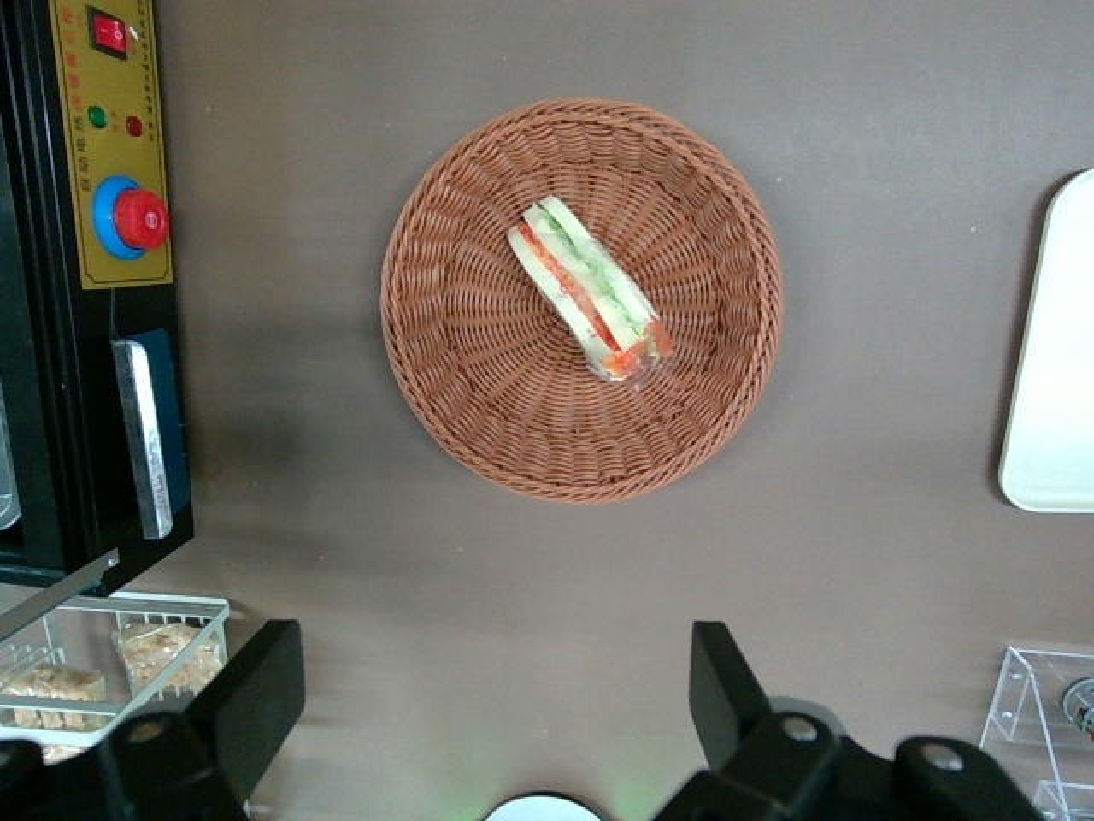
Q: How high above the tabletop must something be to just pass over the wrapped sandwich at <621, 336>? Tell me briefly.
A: It reaches 0.131 metres.
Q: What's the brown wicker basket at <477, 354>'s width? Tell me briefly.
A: roughly 0.288 metres
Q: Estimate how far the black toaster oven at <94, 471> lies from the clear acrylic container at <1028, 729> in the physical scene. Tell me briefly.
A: ~0.813 metres
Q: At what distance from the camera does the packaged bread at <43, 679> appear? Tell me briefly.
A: The packaged bread at <43, 679> sits about 0.576 metres away.
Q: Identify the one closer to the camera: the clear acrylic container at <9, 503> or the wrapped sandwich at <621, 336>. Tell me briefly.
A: That's the wrapped sandwich.
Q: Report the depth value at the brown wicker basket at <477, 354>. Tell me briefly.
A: It's roughly 0.541 metres from the lens.
